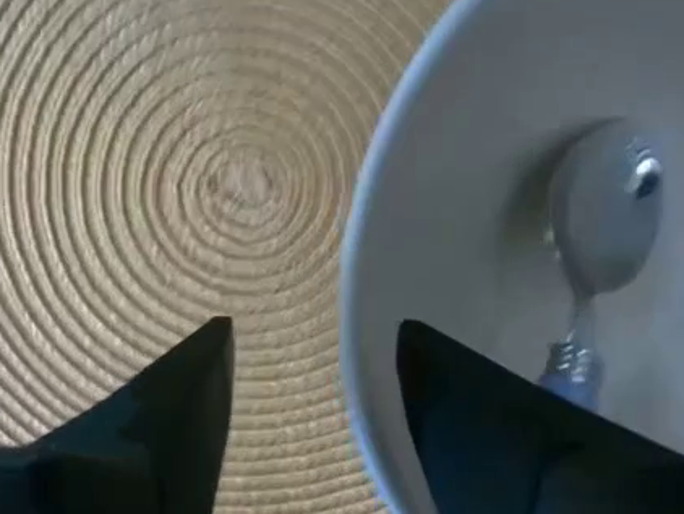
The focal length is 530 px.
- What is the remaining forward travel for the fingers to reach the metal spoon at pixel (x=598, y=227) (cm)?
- The metal spoon at pixel (x=598, y=227) is 5.7 centimeters ahead.
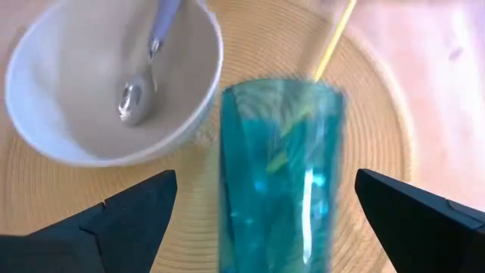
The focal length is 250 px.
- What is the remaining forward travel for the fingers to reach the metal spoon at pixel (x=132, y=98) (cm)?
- The metal spoon at pixel (x=132, y=98) is 13.5 centimeters ahead.
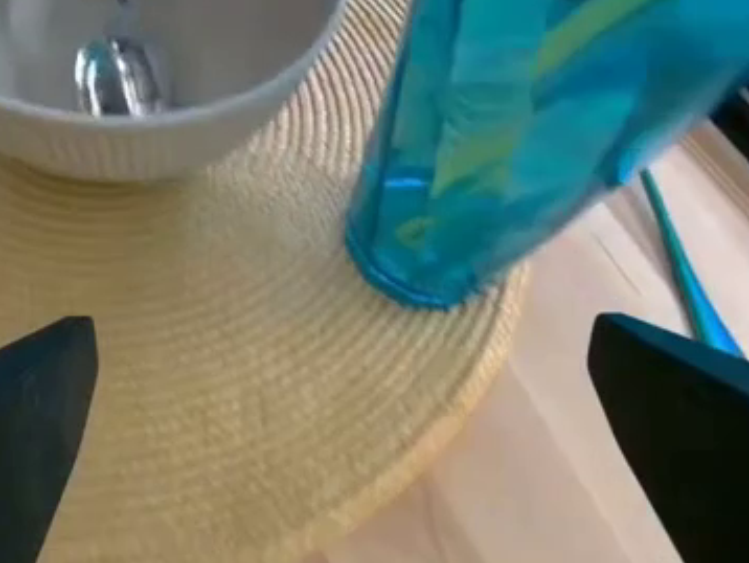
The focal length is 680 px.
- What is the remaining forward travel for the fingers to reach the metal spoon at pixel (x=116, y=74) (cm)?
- The metal spoon at pixel (x=116, y=74) is 16.8 centimeters ahead.
